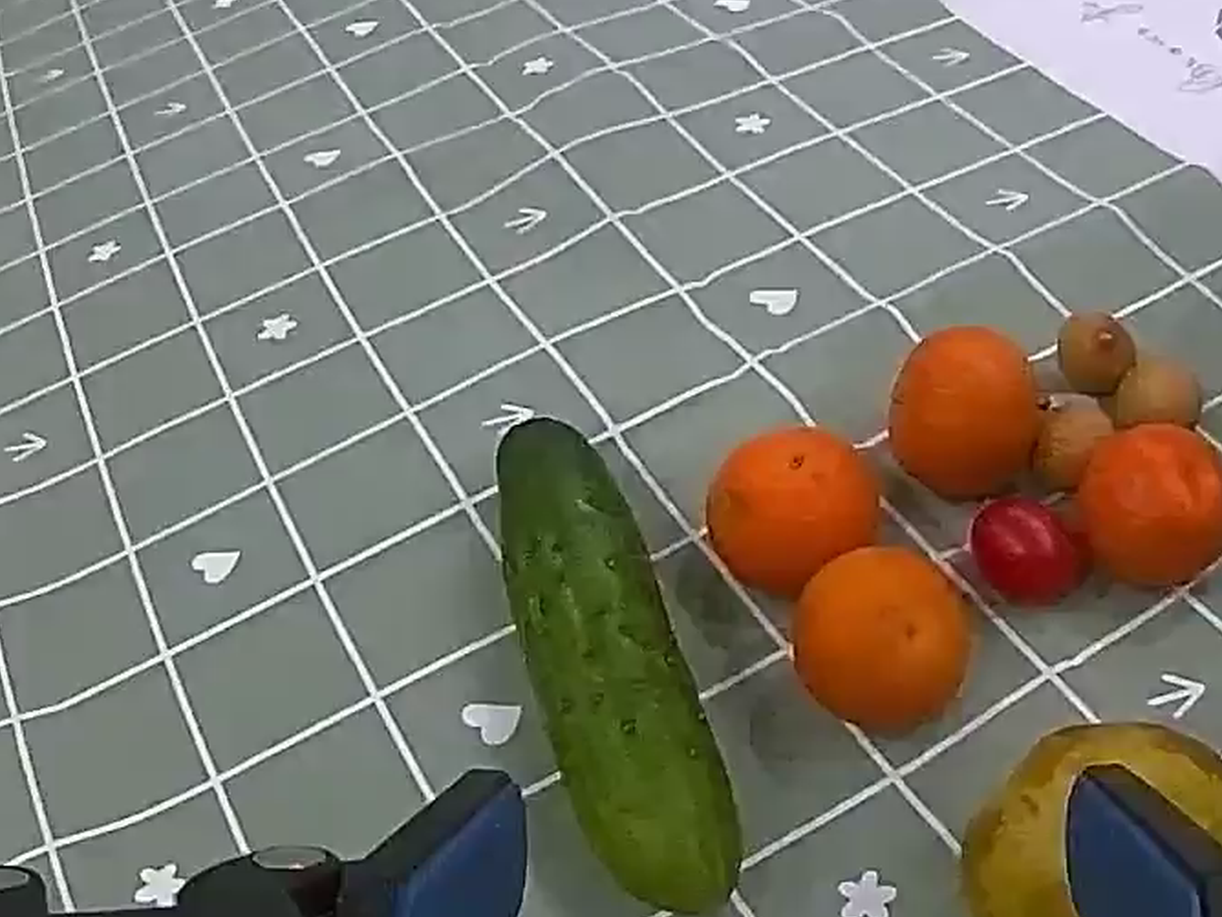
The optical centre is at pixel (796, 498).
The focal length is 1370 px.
### Suppose the camera sits at the origin with axes x right, y up, z forward. Where, in centimeters, is the cucumber?
(-4.3, -4.6, 31.1)

